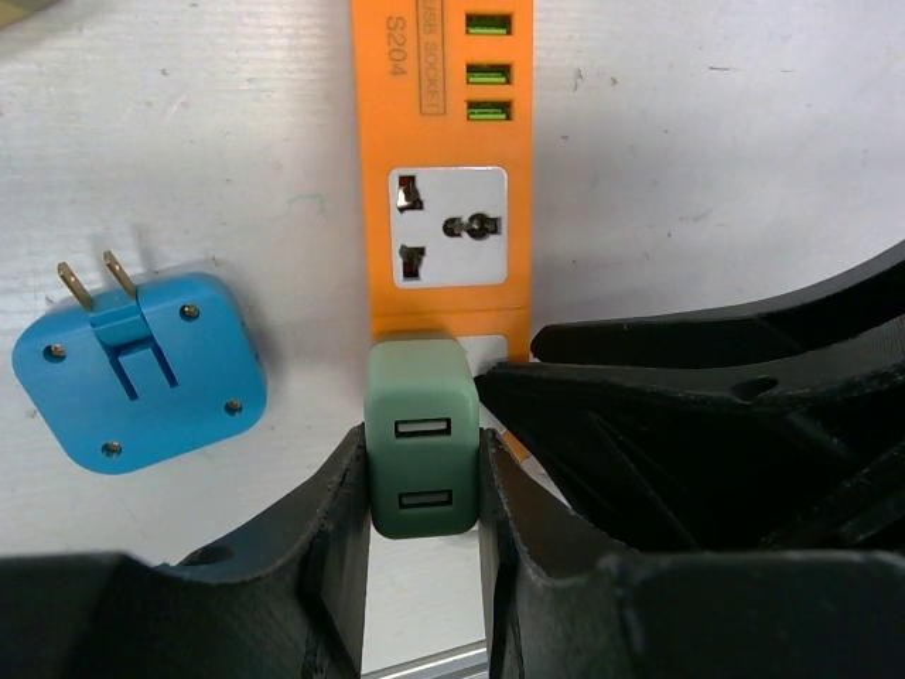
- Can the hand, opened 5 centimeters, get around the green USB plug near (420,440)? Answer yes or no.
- Yes.
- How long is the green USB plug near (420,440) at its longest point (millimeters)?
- 51 millimeters.
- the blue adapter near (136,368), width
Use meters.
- 0.065 meters.
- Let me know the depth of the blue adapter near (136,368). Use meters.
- 0.172 meters.
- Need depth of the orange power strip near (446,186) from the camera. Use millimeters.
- 152 millimeters.
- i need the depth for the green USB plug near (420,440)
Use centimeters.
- 12.3 centimeters.
